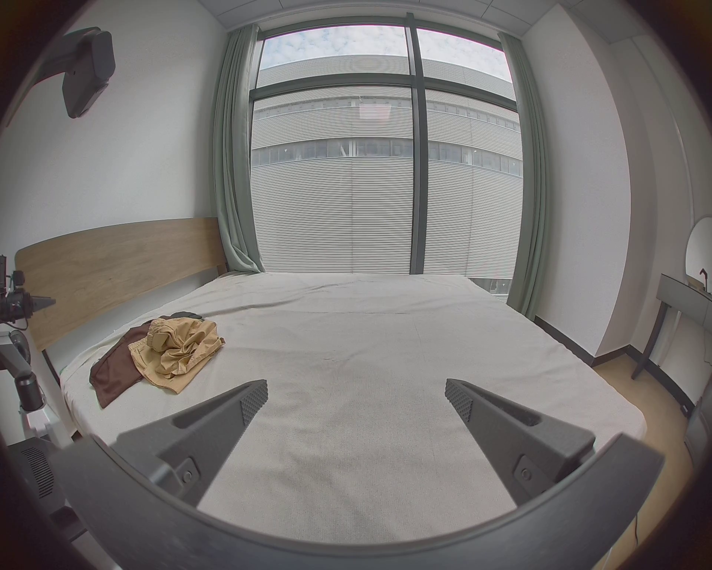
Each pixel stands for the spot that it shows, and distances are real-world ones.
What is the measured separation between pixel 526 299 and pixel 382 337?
5.018 feet

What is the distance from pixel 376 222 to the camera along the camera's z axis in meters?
1.458

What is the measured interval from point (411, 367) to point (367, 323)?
0.272 meters

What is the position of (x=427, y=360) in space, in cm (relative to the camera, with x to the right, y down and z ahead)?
(20.3, 21.0, 49.9)

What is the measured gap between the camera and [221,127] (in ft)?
3.499

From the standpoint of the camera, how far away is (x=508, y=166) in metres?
1.169

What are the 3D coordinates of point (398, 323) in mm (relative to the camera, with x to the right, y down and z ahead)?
(166, 143, 715)

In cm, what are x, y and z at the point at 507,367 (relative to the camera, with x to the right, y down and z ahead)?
(42.6, 23.1, 42.6)

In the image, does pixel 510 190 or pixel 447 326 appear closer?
pixel 447 326

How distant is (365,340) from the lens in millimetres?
606

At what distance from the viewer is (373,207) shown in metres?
1.425

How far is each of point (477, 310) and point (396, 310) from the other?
38.8 cm

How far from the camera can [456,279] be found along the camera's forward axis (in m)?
1.289

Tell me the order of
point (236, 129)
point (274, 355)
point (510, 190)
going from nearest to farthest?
point (274, 355)
point (236, 129)
point (510, 190)

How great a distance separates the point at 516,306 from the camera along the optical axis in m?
1.362

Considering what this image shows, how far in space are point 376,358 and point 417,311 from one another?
0.362 m

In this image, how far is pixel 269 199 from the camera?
54.57 inches

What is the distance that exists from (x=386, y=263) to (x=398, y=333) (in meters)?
0.973

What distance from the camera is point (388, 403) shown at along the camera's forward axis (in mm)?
369

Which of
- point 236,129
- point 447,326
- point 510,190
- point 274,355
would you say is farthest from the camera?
point 510,190

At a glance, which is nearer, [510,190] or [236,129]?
[236,129]

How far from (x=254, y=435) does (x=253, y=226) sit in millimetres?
1448
